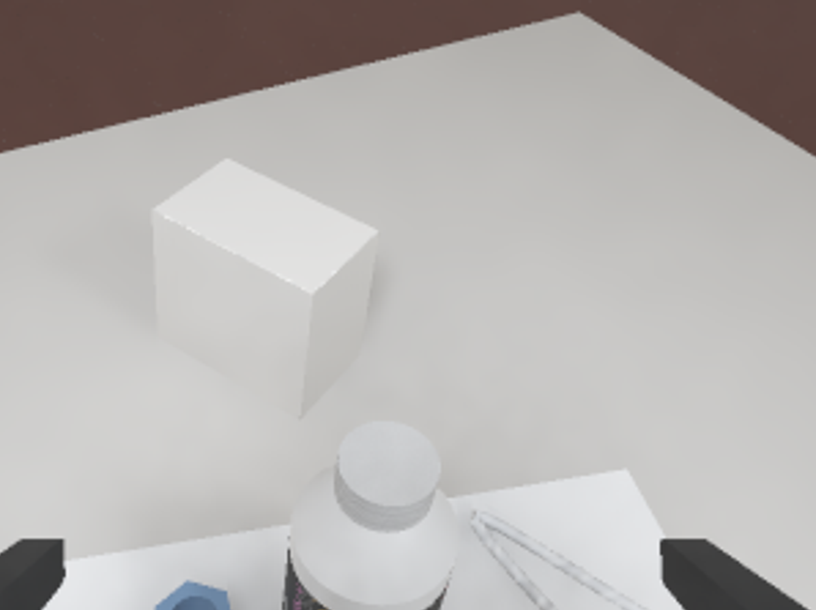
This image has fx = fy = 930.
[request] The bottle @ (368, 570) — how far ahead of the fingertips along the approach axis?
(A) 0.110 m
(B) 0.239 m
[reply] A
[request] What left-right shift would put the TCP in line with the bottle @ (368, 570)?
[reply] 0.002 m to the right
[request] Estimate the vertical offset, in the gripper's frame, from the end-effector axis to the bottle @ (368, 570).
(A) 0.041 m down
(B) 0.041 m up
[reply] A
